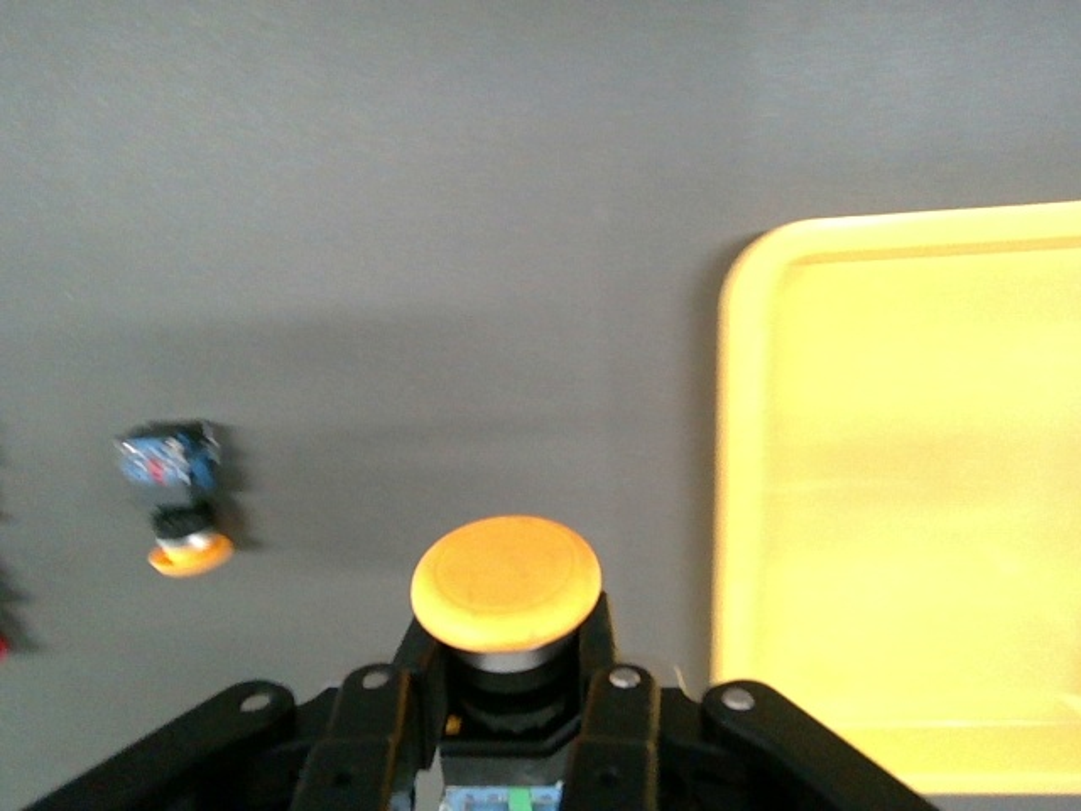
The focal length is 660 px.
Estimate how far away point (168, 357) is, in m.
0.35
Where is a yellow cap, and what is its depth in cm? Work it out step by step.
Position in the image: (504, 583)
Opposite edges: (412, 584), (600, 584)
Size in the image = 600 - 412 = 188 px
True size ≈ 3.8 cm
Depth = focal length * true size / size in the image = 660 * 3.8 / 188 = 13.3 cm
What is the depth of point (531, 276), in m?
0.32
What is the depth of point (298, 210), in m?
0.31
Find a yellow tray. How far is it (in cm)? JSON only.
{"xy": [899, 573], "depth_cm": 36.0}
